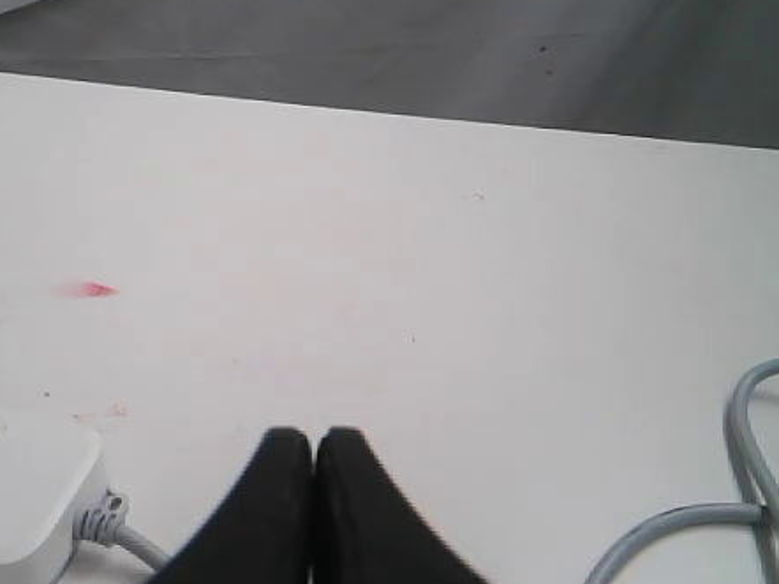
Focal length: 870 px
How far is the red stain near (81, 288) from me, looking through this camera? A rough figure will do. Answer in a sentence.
It's 472 millimeters away.

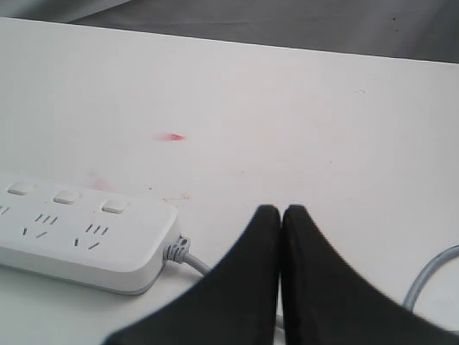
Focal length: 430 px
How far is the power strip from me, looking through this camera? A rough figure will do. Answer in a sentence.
It's 308 millimeters away.

